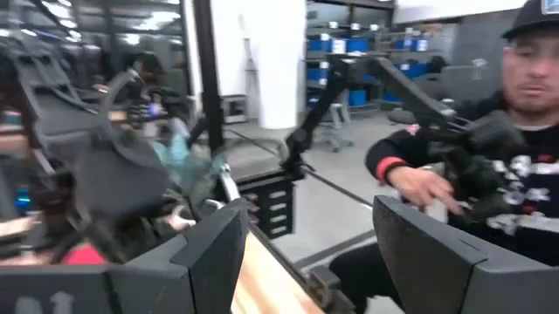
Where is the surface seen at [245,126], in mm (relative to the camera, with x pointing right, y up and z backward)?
(-676, 629, -5256)

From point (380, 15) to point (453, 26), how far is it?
1348 millimetres

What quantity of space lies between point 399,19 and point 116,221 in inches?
250.19

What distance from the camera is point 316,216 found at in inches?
91.82

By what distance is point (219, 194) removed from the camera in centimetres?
74.2

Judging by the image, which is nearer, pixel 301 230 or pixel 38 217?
pixel 38 217

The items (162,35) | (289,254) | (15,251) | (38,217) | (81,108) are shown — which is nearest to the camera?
(81,108)

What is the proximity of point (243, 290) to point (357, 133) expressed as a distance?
15.005 ft

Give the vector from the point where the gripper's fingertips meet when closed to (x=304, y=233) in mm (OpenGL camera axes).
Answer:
(153, -527, -1994)

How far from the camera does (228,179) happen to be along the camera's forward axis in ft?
2.41

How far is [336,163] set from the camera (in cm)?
349.7

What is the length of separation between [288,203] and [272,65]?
14.160 ft

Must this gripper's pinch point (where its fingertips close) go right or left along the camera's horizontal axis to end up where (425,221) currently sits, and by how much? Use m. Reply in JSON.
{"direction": "right", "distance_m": 0.031}

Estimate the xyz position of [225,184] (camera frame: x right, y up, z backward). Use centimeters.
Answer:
(-14.5, -6.3, -72.6)

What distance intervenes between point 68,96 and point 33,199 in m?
0.40

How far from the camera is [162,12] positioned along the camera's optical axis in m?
4.19

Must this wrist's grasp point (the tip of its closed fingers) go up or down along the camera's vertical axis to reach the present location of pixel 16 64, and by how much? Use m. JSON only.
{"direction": "up", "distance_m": 0.129}

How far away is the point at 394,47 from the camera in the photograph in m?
5.43

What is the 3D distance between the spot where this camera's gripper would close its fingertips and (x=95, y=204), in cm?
16.7

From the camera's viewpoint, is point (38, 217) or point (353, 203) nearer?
point (38, 217)

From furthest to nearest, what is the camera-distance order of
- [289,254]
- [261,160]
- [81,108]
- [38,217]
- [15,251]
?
[261,160]
[289,254]
[38,217]
[15,251]
[81,108]

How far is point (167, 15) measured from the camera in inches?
166.46

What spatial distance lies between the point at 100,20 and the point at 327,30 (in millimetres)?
3663

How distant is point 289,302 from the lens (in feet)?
1.48

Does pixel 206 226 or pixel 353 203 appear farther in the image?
pixel 353 203

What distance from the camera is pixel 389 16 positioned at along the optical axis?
18.122 feet

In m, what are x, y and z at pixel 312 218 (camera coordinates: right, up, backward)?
(0.243, -0.477, -2.303)
